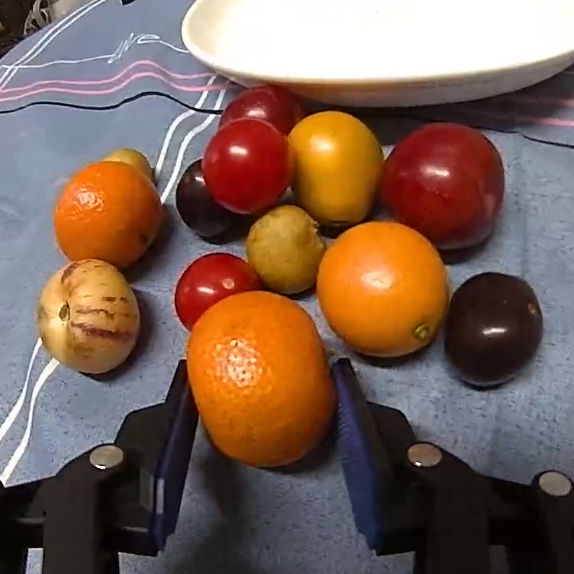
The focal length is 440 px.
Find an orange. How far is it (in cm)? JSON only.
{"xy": [258, 374], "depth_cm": 9.0}
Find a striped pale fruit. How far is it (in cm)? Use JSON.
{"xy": [87, 314], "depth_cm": 13.3}
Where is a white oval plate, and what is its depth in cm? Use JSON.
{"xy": [388, 6], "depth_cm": 25.0}
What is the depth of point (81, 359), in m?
0.134
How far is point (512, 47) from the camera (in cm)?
19.0
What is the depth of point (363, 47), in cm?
22.1
